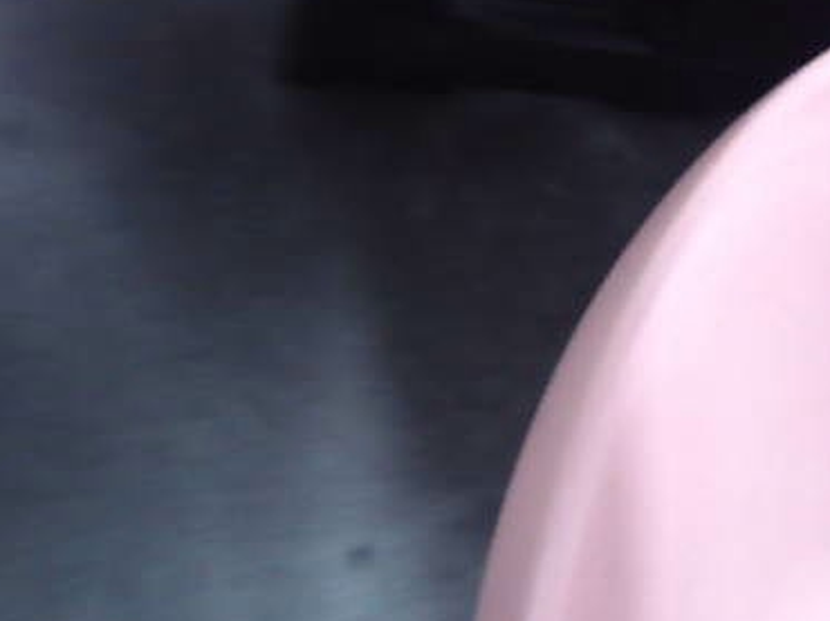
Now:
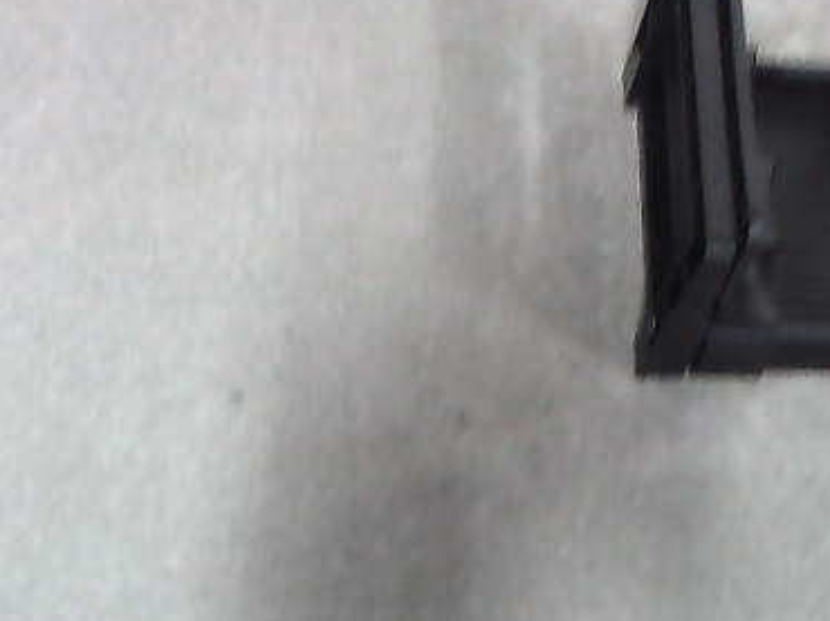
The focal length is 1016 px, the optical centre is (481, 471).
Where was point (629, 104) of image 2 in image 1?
out of view
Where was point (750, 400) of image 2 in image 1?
[438, 122]
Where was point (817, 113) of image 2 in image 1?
out of view
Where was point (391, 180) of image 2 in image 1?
out of view
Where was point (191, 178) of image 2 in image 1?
out of view
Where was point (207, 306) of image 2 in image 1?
out of view
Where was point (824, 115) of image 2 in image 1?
out of view
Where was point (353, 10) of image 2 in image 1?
out of view
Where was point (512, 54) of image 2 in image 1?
out of view
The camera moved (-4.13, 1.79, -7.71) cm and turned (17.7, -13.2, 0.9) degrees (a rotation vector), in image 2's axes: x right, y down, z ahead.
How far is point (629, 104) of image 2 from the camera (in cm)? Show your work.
Match in image 1: out of view, so can't triangulate
Depth ≈ 37.8 cm
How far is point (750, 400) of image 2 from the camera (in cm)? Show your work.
Match in image 1: (438, 122)
Lens distortion: small
With the camera's turn undone = (438, 122) rotated by (-17.7, 13.2, -0.9) degrees = (669, 446)
Shift in x = 669 - 750 = -81 px
Pixels from centre = 669 - 481 = 188 px
Depth = (focal length · move right - pixels from centre · move ahead) / shift = (1016 · (-4.13) - 188 · (-7.71)) / (-81) = (-4196.08 - (-1449.48)) / (-81) = -2746.6 / (-81) = 33.9 cm
